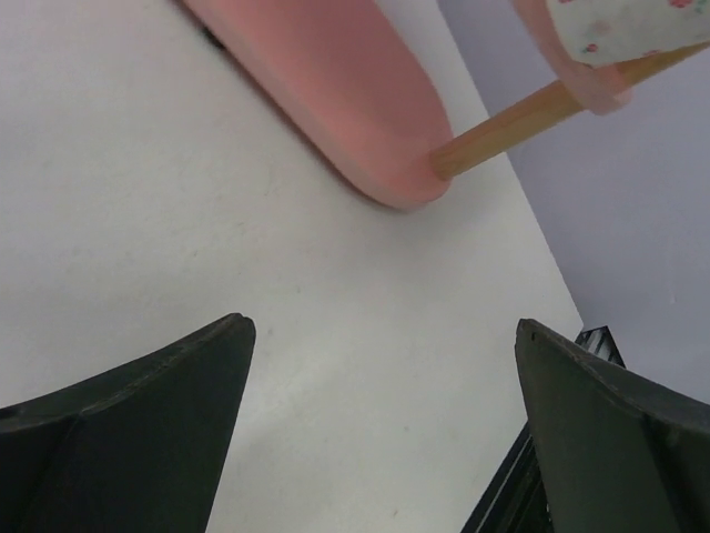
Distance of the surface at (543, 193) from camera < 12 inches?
no
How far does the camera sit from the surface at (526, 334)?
5.2 inches
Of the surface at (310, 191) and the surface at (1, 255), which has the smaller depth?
the surface at (1, 255)
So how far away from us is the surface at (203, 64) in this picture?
13.0 inches
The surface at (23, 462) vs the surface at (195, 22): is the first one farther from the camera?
no
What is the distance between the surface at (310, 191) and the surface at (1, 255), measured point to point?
7.5 inches
